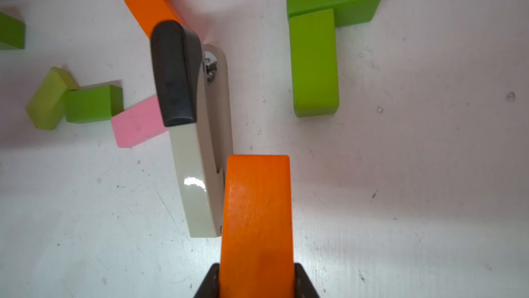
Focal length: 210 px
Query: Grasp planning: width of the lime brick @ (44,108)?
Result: Around 3.4 cm
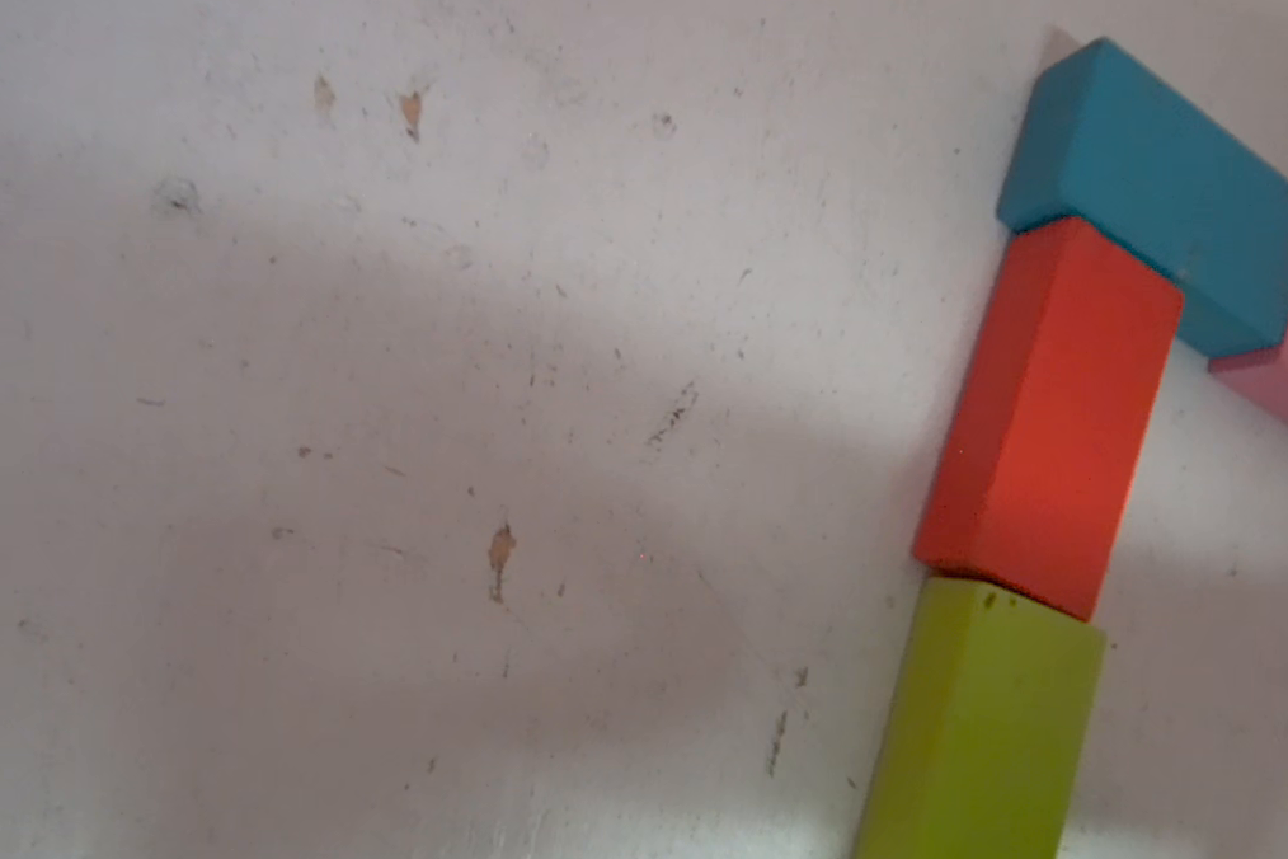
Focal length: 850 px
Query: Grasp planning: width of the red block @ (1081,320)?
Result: Around 3.2 cm
